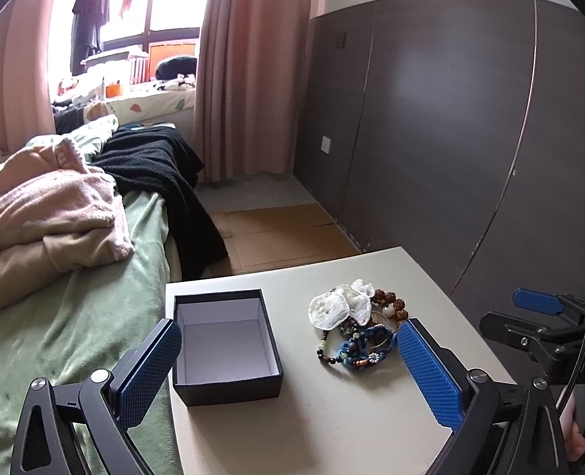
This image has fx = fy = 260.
- Answer this for the image: the surface at 464,211 closer to the camera than the surface at 384,202?
- Yes
- ok so the surface at 268,214 and the surface at 155,164, which one is further away from the camera in this shot
- The surface at 268,214
- Work out how far the surface at 432,402 is from the camera's viewpoint. Roughly is fine.
- Approximately 7 cm
- How far does the surface at 487,349 lie from the point of view of this shot? Roughly is fine.
- Approximately 29 cm
- Where along the depth axis is the surface at 163,120, counting from the camera? Roughly is fine.
- Approximately 135 cm
- Distance from the surface at 163,120 to the surface at 155,164? Roughly is fine.
- Approximately 96 cm
